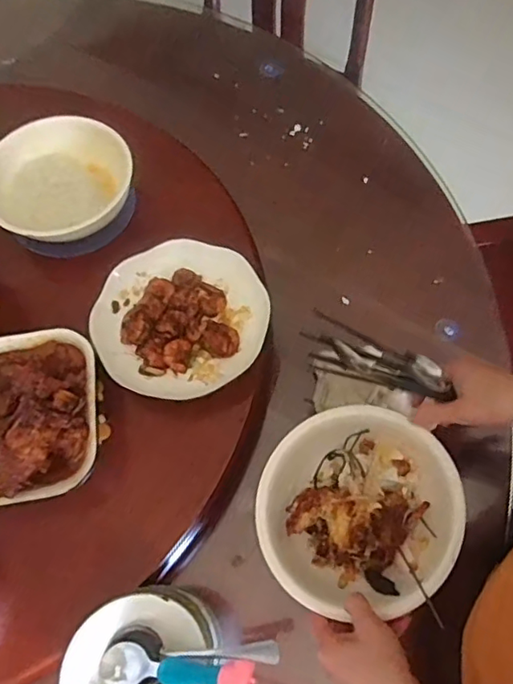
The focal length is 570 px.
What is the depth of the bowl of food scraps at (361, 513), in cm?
56.9
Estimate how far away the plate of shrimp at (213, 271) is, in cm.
63.2
